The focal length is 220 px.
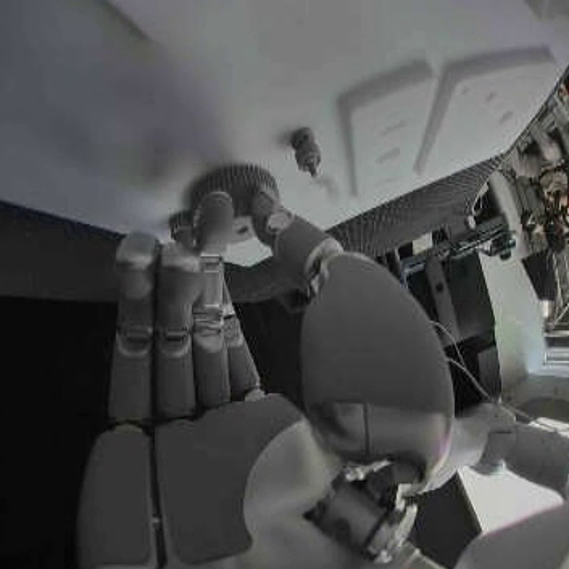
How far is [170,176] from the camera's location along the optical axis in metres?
0.102

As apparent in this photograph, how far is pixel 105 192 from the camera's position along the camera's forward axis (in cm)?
9.0

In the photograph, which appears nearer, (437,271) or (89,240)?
(89,240)

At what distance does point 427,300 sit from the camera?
990 mm

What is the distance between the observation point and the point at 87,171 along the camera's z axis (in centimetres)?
7.2

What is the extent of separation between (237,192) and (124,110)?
6.9cm

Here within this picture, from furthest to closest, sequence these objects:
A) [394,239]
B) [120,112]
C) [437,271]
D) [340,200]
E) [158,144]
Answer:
[437,271], [394,239], [340,200], [158,144], [120,112]

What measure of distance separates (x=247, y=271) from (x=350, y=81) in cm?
28.4

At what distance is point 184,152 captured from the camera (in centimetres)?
9.2

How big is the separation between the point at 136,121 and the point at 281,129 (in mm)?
69

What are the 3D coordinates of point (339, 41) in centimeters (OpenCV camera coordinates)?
(2.3, -7.4, 6.2)

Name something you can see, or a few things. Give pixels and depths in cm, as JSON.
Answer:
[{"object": "gear", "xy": [229, 181], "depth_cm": 11.3}, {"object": "short peg", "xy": [303, 147], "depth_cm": 10.3}]

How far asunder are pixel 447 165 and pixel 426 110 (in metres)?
0.115

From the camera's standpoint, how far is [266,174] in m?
0.125

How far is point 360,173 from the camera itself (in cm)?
15.1

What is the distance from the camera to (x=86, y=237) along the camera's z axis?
0.117 metres

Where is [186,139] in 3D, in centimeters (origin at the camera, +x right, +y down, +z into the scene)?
(-4.5, -5.4, 8.5)

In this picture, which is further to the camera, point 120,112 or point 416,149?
point 416,149
